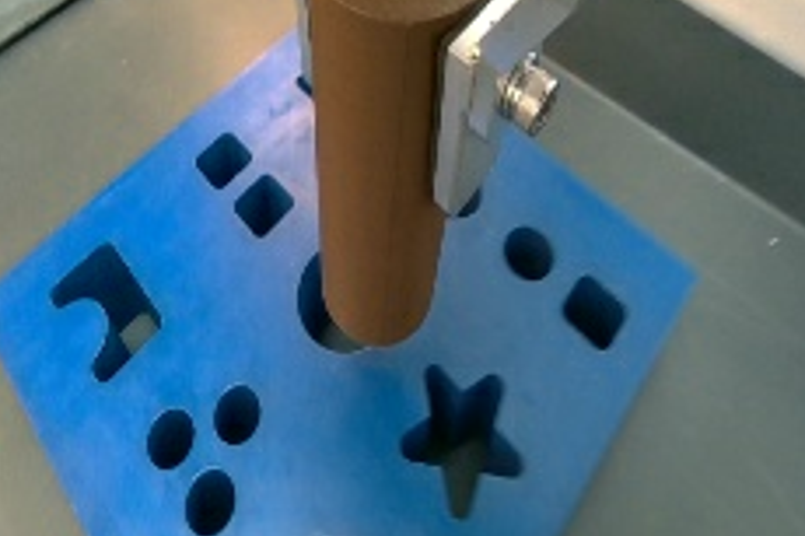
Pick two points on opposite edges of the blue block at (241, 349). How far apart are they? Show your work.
Actual span ~ 24.1 cm
Edges: (45, 242), (561, 524)
Span in the image = sqrt((561 - 45)**2 + (524 - 242)**2) = 588 px
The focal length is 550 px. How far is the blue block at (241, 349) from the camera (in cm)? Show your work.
Depth = focal length * actual span / span in the image = 550 * 24.1 / 588 = 22.5 cm
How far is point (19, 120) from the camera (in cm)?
36.7
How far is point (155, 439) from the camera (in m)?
0.215
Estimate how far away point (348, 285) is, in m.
0.161
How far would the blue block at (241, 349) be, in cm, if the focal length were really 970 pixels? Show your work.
Depth = focal length * actual span / span in the image = 970 * 24.1 / 588 = 39.8 cm
